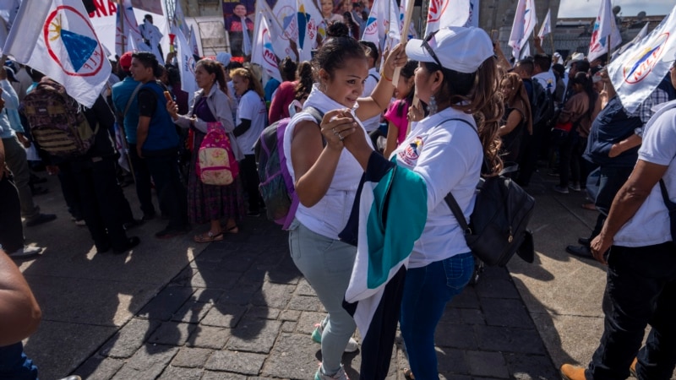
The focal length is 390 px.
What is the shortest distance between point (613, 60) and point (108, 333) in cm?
407

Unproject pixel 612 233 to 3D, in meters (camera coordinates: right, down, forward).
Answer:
(1.47, 0.23, 2.11)

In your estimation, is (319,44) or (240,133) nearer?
(240,133)

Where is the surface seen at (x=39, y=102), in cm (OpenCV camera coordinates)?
(-278, -81, 365)

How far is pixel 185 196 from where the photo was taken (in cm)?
511

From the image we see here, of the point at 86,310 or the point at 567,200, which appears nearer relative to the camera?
the point at 86,310

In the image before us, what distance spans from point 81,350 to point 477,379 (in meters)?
2.82

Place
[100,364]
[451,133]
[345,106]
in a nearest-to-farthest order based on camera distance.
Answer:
1. [451,133]
2. [345,106]
3. [100,364]

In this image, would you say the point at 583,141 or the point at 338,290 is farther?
the point at 583,141

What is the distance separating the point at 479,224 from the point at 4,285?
1.77 m

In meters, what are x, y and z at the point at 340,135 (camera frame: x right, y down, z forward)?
(0.01, -0.19, 1.40)

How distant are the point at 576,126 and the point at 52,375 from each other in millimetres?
7183

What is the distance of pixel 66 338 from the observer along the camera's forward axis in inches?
119

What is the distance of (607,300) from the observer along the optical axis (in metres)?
2.33

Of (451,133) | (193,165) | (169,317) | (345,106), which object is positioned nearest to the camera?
(451,133)

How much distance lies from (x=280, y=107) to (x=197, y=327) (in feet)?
8.21

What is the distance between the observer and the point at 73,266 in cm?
418

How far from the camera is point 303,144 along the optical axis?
1.75m

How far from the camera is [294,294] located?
11.7ft

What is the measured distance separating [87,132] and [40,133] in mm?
386

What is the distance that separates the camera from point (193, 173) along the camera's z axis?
15.3ft

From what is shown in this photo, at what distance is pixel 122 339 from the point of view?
2.99m

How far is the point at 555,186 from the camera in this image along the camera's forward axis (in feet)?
21.9
